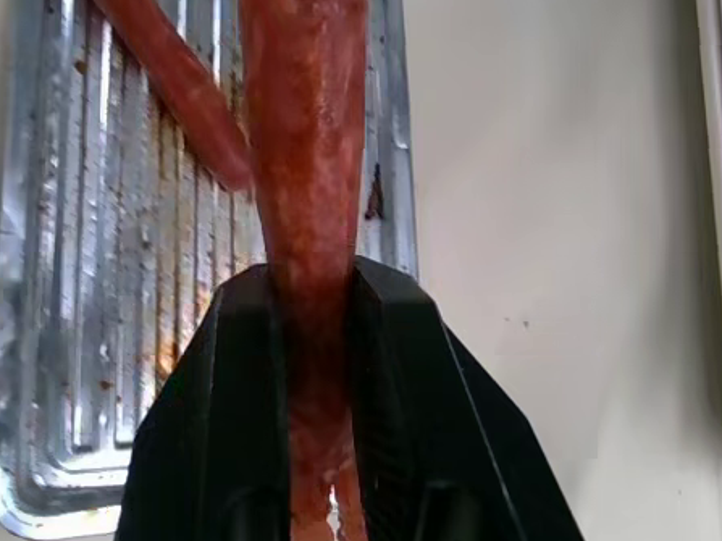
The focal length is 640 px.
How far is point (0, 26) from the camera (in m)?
0.20
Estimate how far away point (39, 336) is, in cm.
19.2
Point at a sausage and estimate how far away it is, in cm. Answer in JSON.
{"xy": [184, 84], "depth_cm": 19.9}
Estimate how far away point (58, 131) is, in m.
0.20
